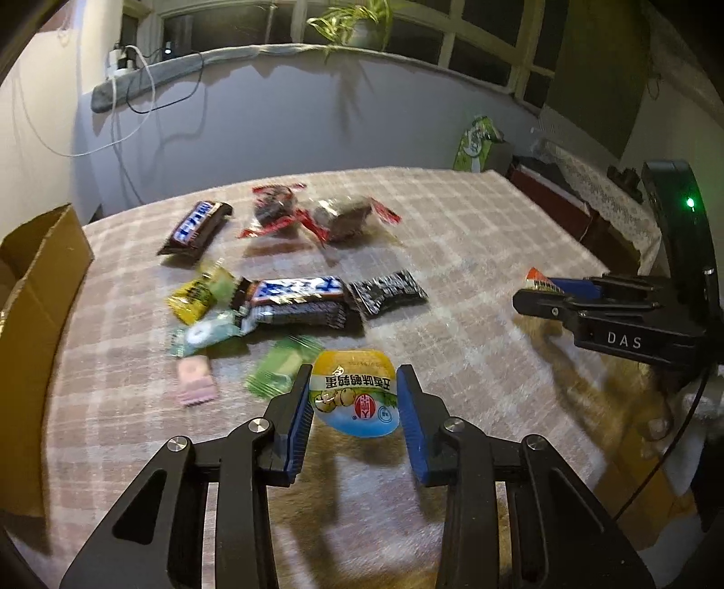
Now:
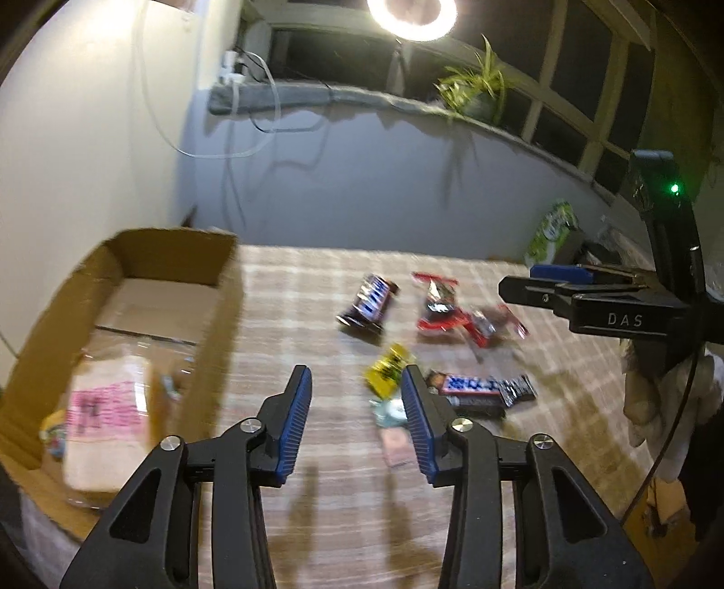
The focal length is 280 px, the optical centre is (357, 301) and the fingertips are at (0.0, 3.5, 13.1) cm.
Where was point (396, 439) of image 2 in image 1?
[192, 370]
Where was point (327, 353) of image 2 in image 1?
[144, 290]
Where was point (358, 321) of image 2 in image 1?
[175, 248]
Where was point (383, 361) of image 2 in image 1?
[191, 283]
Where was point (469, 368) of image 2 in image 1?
[313, 274]
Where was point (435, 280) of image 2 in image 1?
[272, 188]
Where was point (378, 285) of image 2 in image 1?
[203, 208]
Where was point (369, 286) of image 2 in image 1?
[193, 211]
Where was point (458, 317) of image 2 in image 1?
[292, 217]
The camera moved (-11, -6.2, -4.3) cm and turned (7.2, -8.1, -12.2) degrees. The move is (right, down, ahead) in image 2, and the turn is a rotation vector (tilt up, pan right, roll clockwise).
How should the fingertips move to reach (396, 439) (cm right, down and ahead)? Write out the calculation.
In image 1: (192, 370)
Lens distortion: too large to triangulate
Depth ≈ 18.5 cm
Right of the camera ≈ 2.9 cm
Down from the camera ≈ 10.0 cm
From the fingertips = (right, down, depth) - fingertips = (2.9, 10.0, 18.5) - (0.0, 3.5, 13.1) = (2.9, 6.5, 5.4) cm
Would the fingertips close on that exact spot? no
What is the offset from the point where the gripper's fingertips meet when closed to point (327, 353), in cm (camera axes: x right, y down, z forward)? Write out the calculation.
In image 1: (144, 290)
Lens distortion: too large to triangulate
Depth ≈ 23.5 cm
Right of the camera ≈ -2.6 cm
Down from the camera ≈ 4.5 cm
From the fingertips = (right, down, depth) - fingertips = (-2.6, 4.5, 23.5) - (0.0, 3.5, 13.1) = (-2.6, 1.0, 10.4) cm
Would the fingertips close on that exact spot? no
